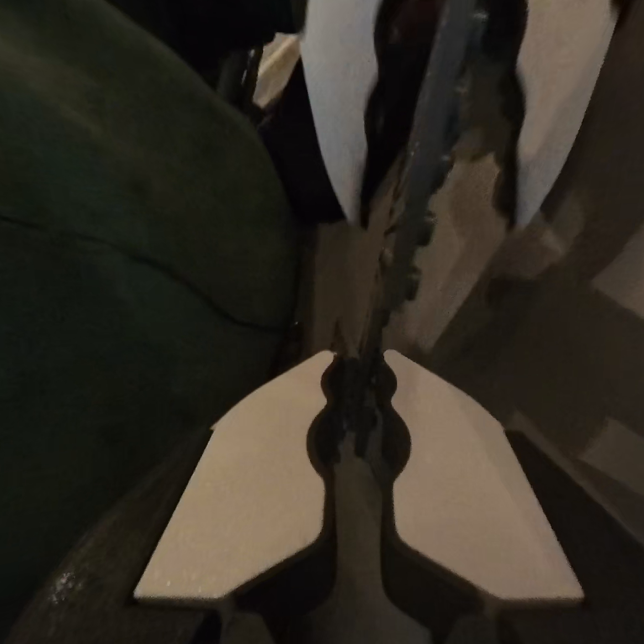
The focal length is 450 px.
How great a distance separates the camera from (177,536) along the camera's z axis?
7.0 cm

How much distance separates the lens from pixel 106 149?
0.248 metres

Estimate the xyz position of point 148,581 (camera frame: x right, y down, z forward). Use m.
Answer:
(-0.025, 0.039, 0.063)

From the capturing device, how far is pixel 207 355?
0.811 ft

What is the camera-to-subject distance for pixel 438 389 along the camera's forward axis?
0.342 feet

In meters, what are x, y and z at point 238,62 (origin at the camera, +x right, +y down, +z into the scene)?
(-0.073, -0.229, 0.458)

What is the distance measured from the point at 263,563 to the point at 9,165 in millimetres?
232

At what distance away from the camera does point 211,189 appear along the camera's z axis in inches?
10.86

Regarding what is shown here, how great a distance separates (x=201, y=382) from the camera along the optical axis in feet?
0.800

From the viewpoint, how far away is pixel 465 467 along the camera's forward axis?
0.080 meters

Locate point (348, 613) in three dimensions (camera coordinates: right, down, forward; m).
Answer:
(0.012, 0.128, 0.176)

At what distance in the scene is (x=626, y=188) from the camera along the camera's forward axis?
151 mm

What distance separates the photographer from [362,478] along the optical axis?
0.650 ft
